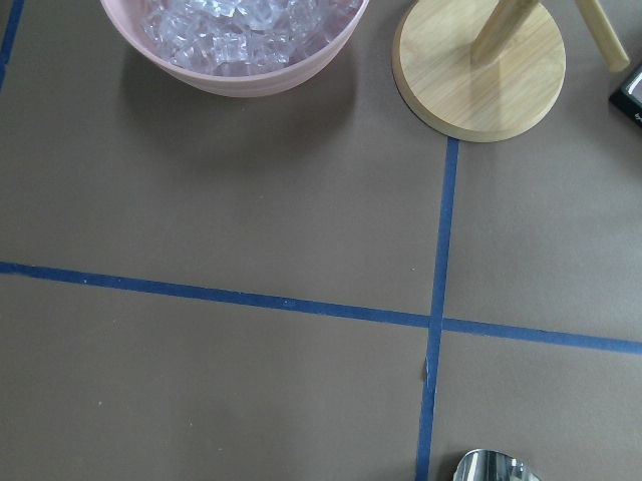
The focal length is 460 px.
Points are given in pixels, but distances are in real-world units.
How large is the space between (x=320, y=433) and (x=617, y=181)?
32.6 cm

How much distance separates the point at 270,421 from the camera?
0.364 meters

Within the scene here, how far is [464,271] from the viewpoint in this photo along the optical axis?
38.4 cm

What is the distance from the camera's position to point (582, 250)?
388 mm

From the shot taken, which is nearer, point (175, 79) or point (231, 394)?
point (231, 394)

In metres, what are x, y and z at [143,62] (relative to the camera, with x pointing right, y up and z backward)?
(-0.156, 0.155, -0.406)

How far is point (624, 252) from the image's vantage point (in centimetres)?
38.8

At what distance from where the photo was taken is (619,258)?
0.387 m

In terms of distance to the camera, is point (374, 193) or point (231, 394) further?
point (374, 193)

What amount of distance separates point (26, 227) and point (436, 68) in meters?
0.369

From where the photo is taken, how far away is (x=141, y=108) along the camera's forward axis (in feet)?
1.310

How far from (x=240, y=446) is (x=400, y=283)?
0.593 ft

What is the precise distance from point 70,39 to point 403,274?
35.5cm

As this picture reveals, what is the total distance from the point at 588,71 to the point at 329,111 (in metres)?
0.233

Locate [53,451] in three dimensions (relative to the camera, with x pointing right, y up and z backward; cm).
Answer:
(-20.8, -16.5, -35.8)

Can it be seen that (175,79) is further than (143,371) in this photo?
Yes

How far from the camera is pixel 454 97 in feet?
1.292

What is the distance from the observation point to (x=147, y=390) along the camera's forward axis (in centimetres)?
36.6

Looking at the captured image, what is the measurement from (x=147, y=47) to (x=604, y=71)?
38.4 cm

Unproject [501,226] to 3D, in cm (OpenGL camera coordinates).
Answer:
(15.0, 1.0, -38.9)

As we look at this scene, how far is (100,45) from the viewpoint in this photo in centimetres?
40.7
